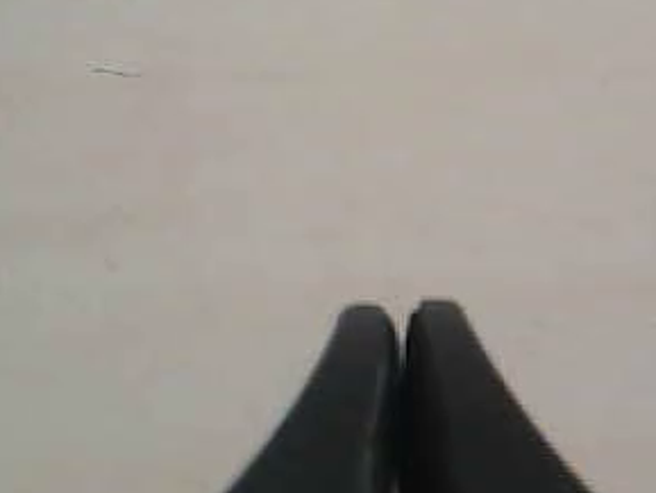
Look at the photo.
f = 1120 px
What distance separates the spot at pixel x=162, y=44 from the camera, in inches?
19.4 inches
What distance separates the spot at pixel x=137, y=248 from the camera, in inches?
15.5 inches
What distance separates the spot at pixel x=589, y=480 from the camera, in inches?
12.2 inches
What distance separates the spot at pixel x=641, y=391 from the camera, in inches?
13.0 inches
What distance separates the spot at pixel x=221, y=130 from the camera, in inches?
17.4 inches
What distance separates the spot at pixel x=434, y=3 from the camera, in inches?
19.7 inches
